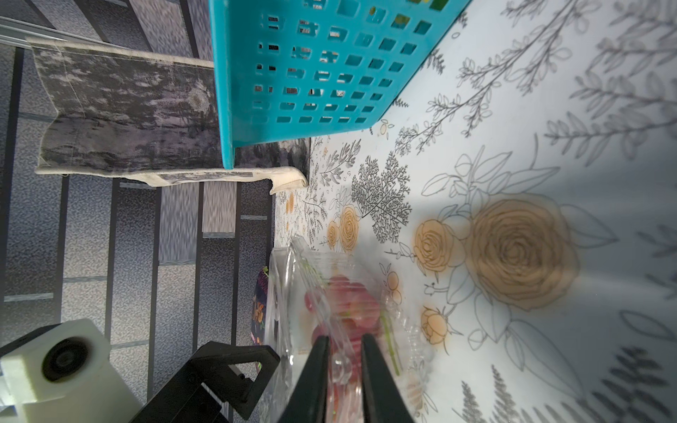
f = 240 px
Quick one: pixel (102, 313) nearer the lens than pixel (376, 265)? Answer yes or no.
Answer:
no
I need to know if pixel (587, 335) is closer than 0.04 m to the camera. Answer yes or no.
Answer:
no
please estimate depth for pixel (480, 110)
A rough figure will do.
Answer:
roughly 0.11 m
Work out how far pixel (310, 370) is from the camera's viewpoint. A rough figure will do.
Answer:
roughly 0.08 m
